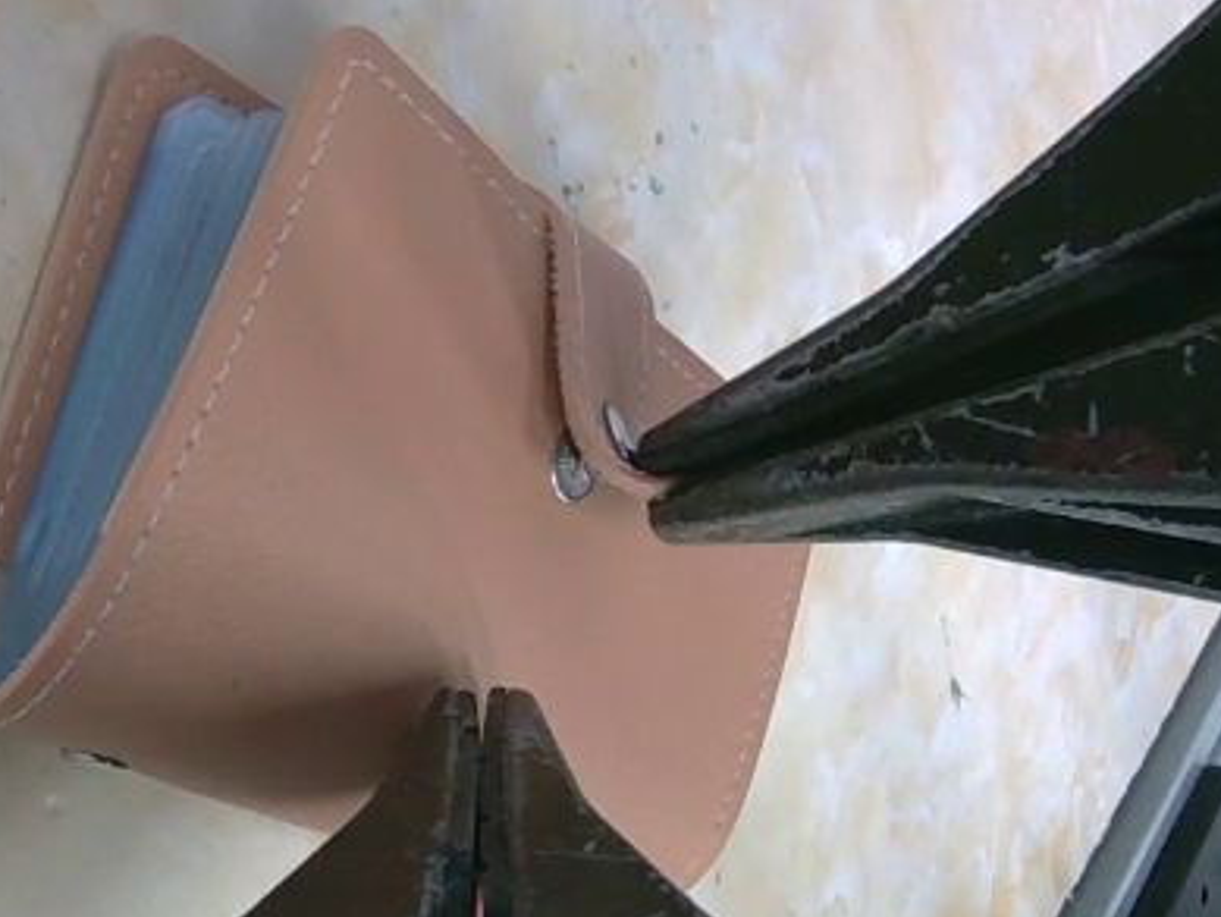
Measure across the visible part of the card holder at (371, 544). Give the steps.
Actual size ≈ 7.3 cm
Edge pixels: (303, 820), (502, 168)
Apparent size = √((502 - 303)² + (820 - 168)²) = 682 px
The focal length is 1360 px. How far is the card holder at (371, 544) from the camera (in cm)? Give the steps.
Distance = focal length · actual size / apparent size = 1360 · 7.3 / 682 = 14.6 cm
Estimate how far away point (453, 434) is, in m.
0.14
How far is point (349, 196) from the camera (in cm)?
13.3
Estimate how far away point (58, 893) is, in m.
0.14
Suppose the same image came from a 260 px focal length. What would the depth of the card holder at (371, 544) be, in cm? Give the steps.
Distance = focal length · actual size / apparent size = 260 · 7.3 / 682 = 2.8 cm
